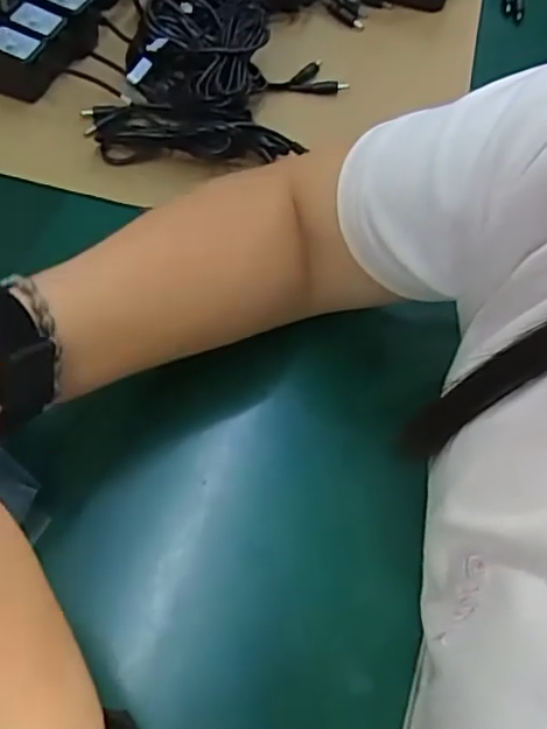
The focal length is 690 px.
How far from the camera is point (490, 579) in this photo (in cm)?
26.0

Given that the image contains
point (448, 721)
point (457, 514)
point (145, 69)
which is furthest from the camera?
point (145, 69)

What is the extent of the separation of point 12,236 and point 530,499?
14.39 inches

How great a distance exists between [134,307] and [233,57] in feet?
0.800

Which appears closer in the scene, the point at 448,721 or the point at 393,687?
the point at 448,721

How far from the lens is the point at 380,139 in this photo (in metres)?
0.308

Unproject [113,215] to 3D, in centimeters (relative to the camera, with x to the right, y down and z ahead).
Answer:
(-10.3, -9.6, 43.7)

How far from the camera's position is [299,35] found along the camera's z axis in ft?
1.738

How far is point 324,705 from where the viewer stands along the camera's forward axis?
319 mm

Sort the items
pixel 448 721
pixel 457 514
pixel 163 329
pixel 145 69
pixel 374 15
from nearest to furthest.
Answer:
pixel 448 721
pixel 457 514
pixel 163 329
pixel 145 69
pixel 374 15

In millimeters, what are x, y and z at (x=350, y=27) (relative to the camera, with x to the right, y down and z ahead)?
(61, -270, 544)

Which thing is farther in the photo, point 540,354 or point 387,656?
point 387,656

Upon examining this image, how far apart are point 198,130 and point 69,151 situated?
0.293ft

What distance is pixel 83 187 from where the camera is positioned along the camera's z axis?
1.423 feet

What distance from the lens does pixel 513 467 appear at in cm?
25.2

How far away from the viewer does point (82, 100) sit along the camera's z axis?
0.456 meters

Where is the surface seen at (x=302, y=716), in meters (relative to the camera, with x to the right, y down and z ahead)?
(0.012, 0.155, 0.316)

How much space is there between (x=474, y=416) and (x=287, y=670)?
151 millimetres

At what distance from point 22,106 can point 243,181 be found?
0.722 feet

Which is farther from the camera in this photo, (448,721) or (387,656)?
(387,656)

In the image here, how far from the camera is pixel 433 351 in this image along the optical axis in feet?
1.313

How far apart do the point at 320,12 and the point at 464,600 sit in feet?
1.501

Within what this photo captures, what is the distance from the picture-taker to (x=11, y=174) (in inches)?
17.11
